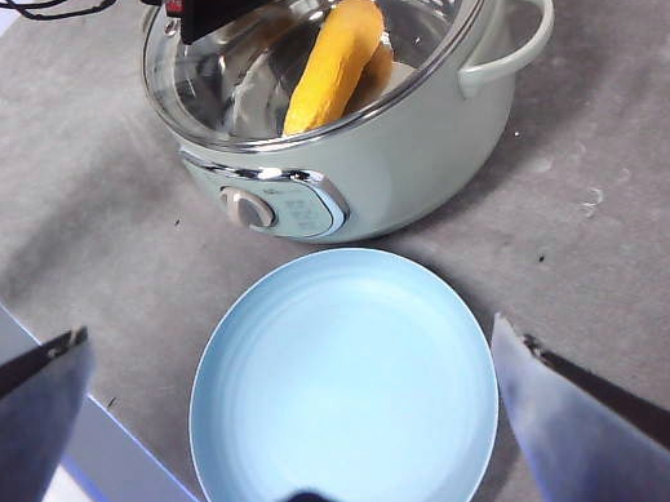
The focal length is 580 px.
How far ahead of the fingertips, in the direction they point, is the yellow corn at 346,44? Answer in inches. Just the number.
12.7

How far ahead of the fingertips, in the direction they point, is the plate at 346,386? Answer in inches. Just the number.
8.0

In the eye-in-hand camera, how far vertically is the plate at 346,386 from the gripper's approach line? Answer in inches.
down by 6.4

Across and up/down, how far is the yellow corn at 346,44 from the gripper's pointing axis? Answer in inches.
right by 1.4; up by 1.8

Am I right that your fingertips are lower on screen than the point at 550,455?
no

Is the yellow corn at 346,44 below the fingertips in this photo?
no

